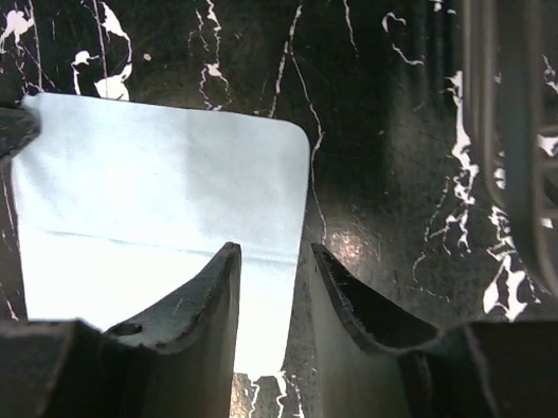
How much extra distance from the camera does the spot at (69, 291) have compared with the spot at (473, 206) (mm)? Roughly is fine. 36 millimeters
Compute the depth of the spot at (213, 113) in camera coordinates. (Unit: mm) Roughly is fine. 176 millimeters
Which is closer to the camera if you compare the spot at (274, 41) and the spot at (139, 251)? the spot at (274, 41)
What's the depth to the spot at (162, 149) (mm)? Roughly is fine. 183 millimeters
Is the spot at (462, 288) less than 90 millimeters from the camera? (Y/N) N
Compute the norm of the vector from the spot at (213, 113) to the spot at (139, 251). (Unit: mm) Roughly is fine. 78 millimeters
how far is it the spot at (69, 291) to the spot at (462, 288)
(Unit: mm) Roughly is fine. 196 millimeters
